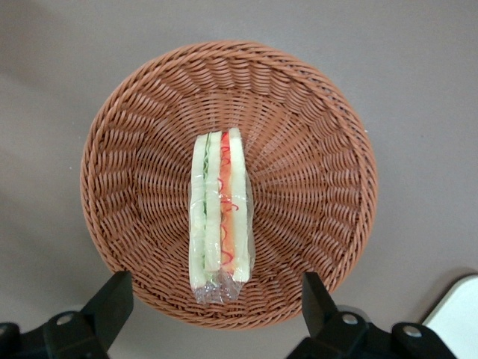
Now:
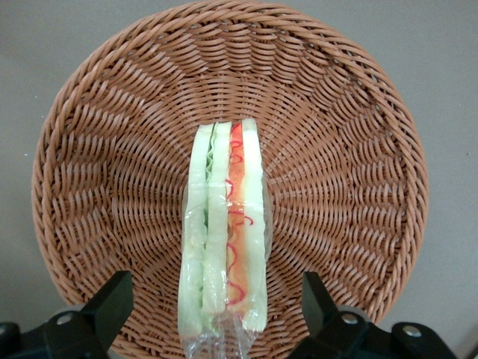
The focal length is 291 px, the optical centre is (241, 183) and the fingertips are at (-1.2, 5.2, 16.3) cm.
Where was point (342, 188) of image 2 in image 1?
[315, 174]
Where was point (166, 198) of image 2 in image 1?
[178, 193]
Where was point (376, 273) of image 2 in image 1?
[343, 239]
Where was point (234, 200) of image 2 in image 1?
[224, 193]
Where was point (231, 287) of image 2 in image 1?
[223, 254]
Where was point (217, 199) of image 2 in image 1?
[212, 193]
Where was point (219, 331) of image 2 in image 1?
[216, 282]
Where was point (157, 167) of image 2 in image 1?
[169, 170]
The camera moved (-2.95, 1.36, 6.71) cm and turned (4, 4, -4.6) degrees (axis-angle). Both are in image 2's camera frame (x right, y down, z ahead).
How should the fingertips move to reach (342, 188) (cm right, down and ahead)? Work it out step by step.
In image 1: (315, 174)
Lens distortion: small
With the camera's turn undone = (315, 174) rotated by (-4, -4, 4.6) degrees = (293, 199)
Shift in x = 293 − 342 = -49 px
Pixels from centre = 293 − 241 = 52 px
Depth = (focal length × move right − pixels from centre × move ahead) / shift = (291 × (-2.95) − 52 × 6.71) / (-49) = (-858.45 − 348.92) / (-49) = -1207.37 / (-49) = 24.6 cm
Right of the camera = (x − centre x) × depth / focal length = (342 − 241) × 24.6 / 291 = 8.5 cm
Down from the camera = (y − centre y) × depth / focal length = (188 − 183) × 24.6 / 291 = 0.4 cm
From the fingertips = (right, down, depth) − fingertips = (8.5, 0.4, 24.6) − (-1.2, 5.2, 16.3) = (9.7, -4.8, 8.3) cm
Between the fingers? no
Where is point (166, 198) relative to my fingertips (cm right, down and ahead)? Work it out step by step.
In image 1: (178, 193)
Lens distortion: small, but the point shifts too little to triangulate reliably
Estimated depth ≈ 25.3 cm
Right of the camera = (x − centre x) × depth / focal length = (166 − 241) × 25.3 / 291 = -6.5 cm
Down from the camera = (y − centre y) × depth / focal length = (198 − 183) × 25.3 / 291 = 1.3 cm
From the fingertips = (right, down, depth) − fingertips = (-6.5, 1.3, 25.3) − (-1.2, 5.2, 16.3) = (-5.3, -3.9, 9.0) cm
Between the fingers? no
